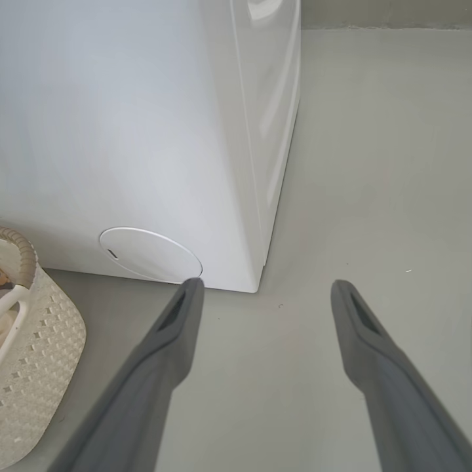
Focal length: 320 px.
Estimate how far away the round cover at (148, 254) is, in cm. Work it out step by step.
Real size: about 10.8 cm
Opposite edges: (100, 236), (200, 274)
Size in pixels = sqrt((200 - 100)^2 + (274 - 236)^2) = 107 px
Depth = focal length * real size / size in pixels = 320 * 10.8 / 107 = 32.3 cm
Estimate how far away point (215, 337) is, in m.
0.369
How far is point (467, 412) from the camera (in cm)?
30.1
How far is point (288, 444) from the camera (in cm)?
30.2
